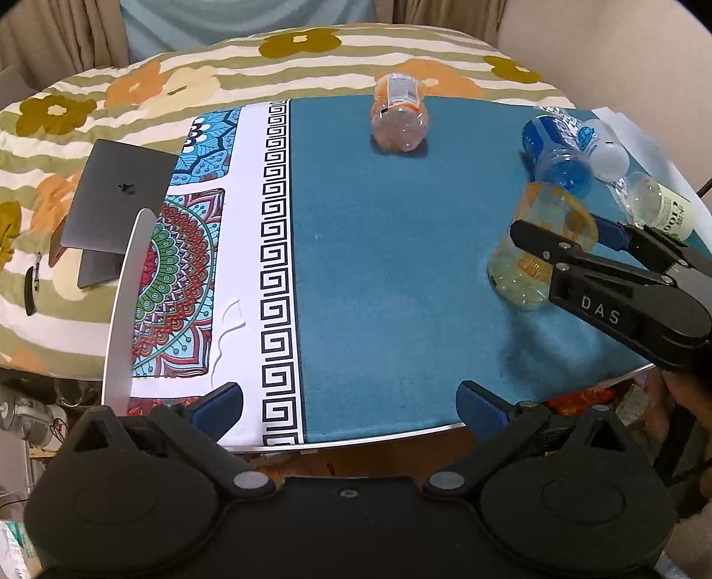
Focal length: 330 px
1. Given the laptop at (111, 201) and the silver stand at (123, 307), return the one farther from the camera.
The laptop sits farther back.
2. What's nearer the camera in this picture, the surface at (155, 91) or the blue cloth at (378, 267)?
It looks like the blue cloth at (378, 267) is nearer.
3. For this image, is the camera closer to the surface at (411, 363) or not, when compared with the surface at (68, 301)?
Yes
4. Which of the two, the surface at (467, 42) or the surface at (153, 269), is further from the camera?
My answer is the surface at (467, 42).
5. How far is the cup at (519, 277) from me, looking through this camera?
21.3 cm.
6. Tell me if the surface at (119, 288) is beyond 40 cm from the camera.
No
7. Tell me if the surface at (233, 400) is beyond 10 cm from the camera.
Yes
